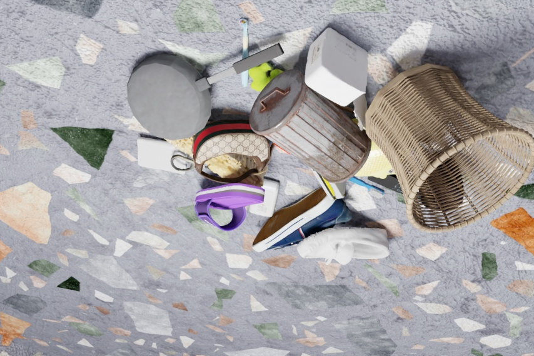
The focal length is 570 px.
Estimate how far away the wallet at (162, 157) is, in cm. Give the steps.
Edge pixels: (136, 155), (189, 164)
Actual size across the line of sight: about 12.1 cm
Size in pixels = sqrt((189 - 136)^2 + (164 - 155)^2) = 54 px
Distance = focal length * actual size / size in pixels = 570 * 12.1 / 54 = 127.7 cm
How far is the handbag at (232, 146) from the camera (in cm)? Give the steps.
Edge pixels: (192, 150), (271, 150)
Actual size across the line of sight: about 16.4 cm
Size in pixels = 271 - 192 = 79 px
Distance = focal length * actual size / size in pixels = 570 * 16.4 / 79 = 118.3 cm
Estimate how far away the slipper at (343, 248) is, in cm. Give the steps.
Edge pixels: (297, 246), (388, 246)
Actual size across the line of sight: about 21.3 cm
Size in pixels = 388 - 297 = 91 px
Distance = focal length * actual size / size in pixels = 570 * 21.3 / 91 = 133.4 cm
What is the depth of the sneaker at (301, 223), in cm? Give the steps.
Edge pixels: (252, 245), (346, 205)
Actual size across the line of sight: about 24.4 cm
Size in pixels = sqrt((346 - 252)^2 + (245 - 205)^2) = 102 px
Distance = focal length * actual size / size in pixels = 570 * 24.4 / 102 = 136.4 cm
